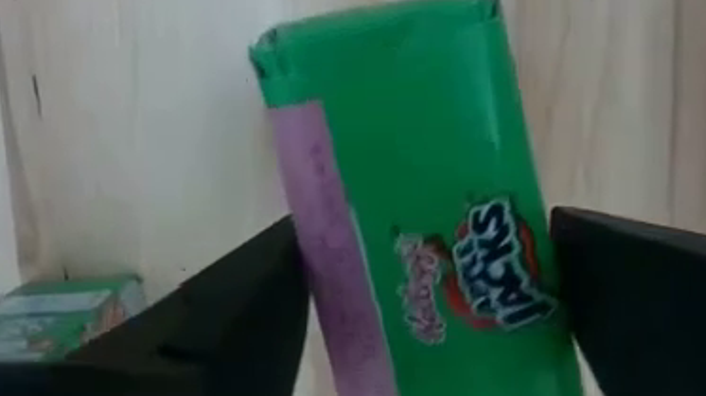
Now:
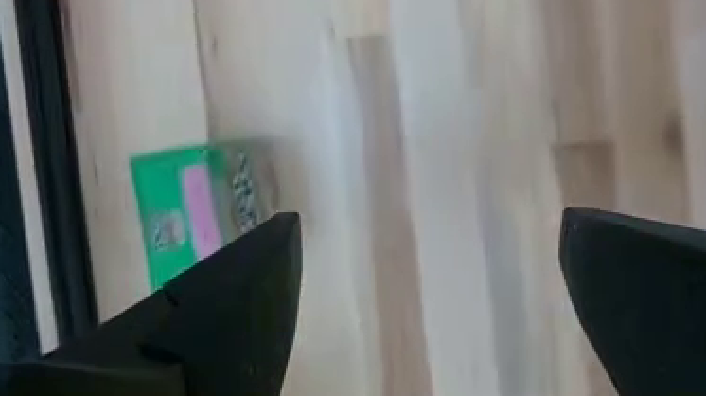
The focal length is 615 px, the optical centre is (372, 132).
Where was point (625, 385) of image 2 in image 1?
on the gripper
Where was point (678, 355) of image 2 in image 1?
on the gripper
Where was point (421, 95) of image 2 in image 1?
hidden
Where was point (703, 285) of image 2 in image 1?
on the gripper
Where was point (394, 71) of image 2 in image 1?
hidden
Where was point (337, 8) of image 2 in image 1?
hidden
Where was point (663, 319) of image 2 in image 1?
on the gripper
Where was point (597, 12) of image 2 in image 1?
out of view
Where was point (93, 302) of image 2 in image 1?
out of view
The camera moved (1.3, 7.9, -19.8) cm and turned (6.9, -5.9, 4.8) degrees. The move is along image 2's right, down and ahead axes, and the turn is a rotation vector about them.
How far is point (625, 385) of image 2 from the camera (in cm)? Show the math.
Same point in image 1: it moves with the camera, so can't triangulate
Estimated depth: about 8.5 cm
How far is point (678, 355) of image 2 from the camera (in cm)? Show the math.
Same point in image 1: it moves with the camera, so can't triangulate
Estimated depth: about 7.2 cm
